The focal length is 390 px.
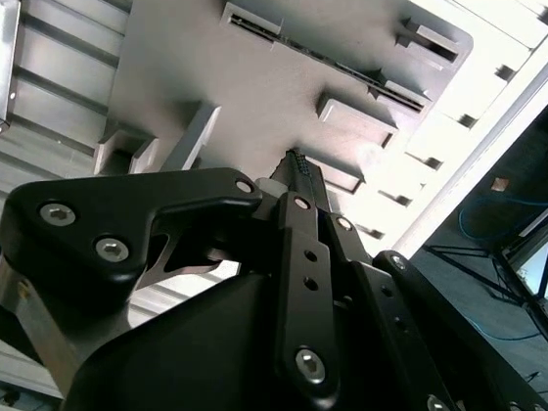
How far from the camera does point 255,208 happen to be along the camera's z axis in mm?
117

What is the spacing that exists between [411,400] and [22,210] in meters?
0.08

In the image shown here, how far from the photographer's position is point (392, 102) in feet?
0.83

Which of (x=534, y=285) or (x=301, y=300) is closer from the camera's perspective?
(x=301, y=300)

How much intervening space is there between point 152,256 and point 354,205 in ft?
0.81

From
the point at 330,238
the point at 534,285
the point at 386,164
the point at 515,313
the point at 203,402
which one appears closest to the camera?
the point at 203,402

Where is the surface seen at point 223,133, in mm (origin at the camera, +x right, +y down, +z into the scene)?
(-38, -54, 293)

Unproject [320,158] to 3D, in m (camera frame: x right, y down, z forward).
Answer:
(0.036, -0.037, 0.301)

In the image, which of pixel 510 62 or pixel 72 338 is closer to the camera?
pixel 72 338

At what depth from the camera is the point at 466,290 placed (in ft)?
4.90

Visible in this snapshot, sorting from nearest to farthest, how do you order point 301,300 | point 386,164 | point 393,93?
point 301,300 → point 393,93 → point 386,164

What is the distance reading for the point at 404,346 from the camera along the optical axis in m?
0.08

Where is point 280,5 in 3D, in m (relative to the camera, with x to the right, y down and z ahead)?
(0.004, -0.128, 0.246)

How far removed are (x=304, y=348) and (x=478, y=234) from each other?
4.841 ft

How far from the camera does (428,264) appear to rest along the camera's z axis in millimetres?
1426

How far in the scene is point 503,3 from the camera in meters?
0.25

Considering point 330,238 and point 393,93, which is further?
point 393,93

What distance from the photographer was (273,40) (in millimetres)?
235

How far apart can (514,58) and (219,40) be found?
0.20 metres

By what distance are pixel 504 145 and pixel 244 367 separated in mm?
304

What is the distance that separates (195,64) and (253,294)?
22.2 cm

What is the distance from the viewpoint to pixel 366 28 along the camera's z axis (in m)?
0.25

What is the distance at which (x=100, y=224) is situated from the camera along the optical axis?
0.259 feet
